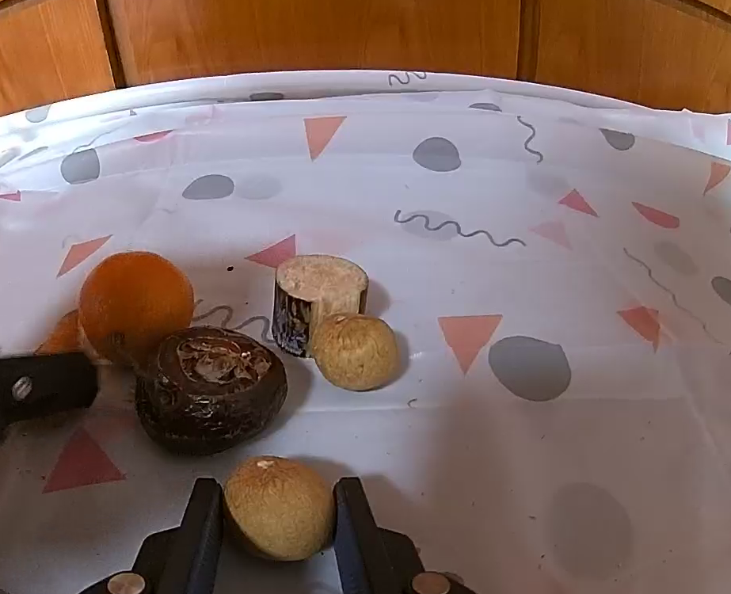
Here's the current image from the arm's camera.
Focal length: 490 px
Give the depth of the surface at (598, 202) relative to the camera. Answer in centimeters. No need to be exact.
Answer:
28 centimeters
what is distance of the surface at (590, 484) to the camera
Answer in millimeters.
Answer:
126 millimeters
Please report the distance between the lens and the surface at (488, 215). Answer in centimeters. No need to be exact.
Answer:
25 centimeters
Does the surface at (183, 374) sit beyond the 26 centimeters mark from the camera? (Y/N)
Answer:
N
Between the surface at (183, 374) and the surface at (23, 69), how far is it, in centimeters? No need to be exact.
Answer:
47 centimeters
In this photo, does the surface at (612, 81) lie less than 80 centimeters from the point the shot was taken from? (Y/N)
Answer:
Y
